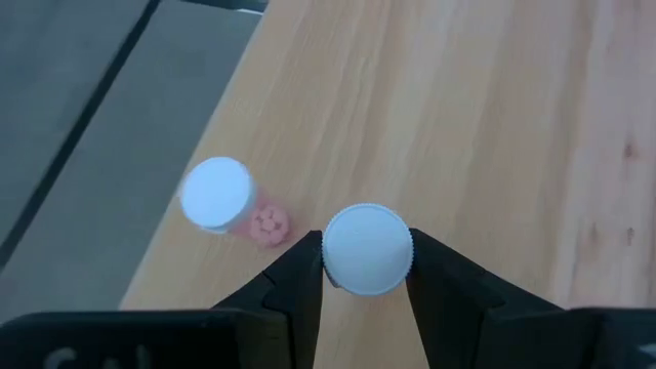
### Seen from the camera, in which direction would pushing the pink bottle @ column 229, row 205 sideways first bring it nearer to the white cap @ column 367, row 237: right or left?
Right

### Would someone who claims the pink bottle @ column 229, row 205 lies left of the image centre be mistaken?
No

